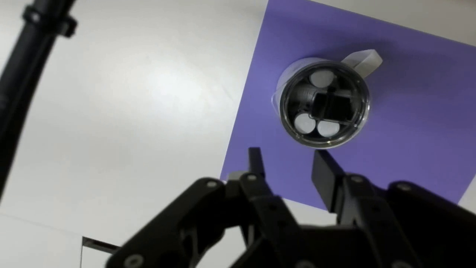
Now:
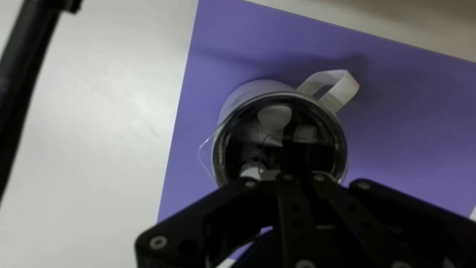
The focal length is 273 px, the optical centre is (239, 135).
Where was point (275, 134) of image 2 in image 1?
[325, 90]
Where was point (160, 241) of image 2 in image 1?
on the gripper
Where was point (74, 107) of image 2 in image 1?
[173, 73]
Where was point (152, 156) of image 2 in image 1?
[225, 112]
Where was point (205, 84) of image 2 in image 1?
[269, 59]
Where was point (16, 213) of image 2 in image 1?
[125, 150]
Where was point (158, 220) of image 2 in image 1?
[225, 163]
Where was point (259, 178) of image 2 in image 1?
[312, 119]
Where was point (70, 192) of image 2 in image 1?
[164, 137]
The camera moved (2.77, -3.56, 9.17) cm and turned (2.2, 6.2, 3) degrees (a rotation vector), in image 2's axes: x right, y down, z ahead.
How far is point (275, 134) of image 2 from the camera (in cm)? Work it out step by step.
Same point in image 1: (325, 90)
Lens distortion: small
With the camera's turn undone = (325, 90) rotated by (-2.2, -6.2, -3) degrees = (291, 98)
Disparity in y = 98 - 134 = -36 px
Pixels from centre = 98 - 135 = -37 px
Depth = (focal length * move down - pixels from centre * move ahead) / disparity = (273 * (-3.56) - (-37) * 9.17) / (-36) = (-971.88 - (-339.29)) / (-36) = -632.59 / (-36) = 17.6 cm
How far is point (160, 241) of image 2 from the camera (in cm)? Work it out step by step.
Same point in image 1: it moves with the camera, so can't triangulate
Depth by eye ≈ 8.6 cm
